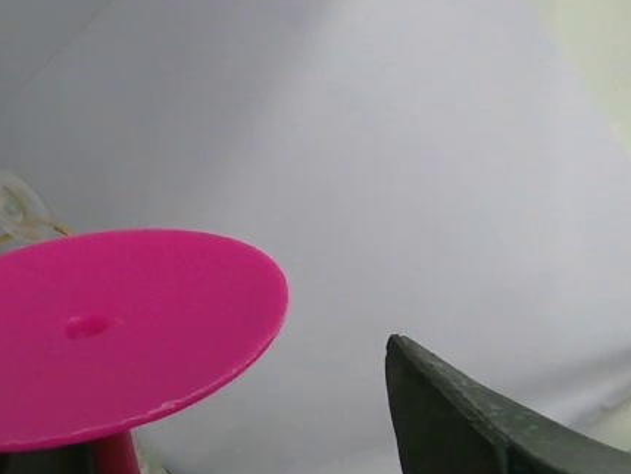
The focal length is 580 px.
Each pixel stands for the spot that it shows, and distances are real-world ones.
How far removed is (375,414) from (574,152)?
0.493 metres

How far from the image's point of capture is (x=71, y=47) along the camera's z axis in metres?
0.859

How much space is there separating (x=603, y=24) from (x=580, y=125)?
138 mm

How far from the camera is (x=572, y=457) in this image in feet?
0.246

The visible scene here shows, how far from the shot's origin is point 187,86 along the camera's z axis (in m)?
0.860

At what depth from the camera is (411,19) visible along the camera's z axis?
0.832 meters

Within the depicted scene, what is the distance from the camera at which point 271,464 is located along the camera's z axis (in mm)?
964

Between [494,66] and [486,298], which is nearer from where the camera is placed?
[494,66]

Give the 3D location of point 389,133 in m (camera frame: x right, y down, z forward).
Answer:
(0.105, -0.151, 0.860)

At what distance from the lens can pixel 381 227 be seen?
885 millimetres

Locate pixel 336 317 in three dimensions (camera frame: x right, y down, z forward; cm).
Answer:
(3.1, 12.6, 91.3)

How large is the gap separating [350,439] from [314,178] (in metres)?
0.430

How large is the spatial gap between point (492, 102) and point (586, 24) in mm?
159

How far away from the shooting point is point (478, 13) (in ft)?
2.717

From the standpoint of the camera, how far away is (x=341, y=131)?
862mm

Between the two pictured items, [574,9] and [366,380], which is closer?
[574,9]

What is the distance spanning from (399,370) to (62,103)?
889 millimetres

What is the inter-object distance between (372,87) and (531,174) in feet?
0.854

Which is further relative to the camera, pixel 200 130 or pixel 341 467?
pixel 341 467

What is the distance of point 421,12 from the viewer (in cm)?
83.0

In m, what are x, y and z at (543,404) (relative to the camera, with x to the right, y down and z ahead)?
(0.351, 0.259, 0.923)
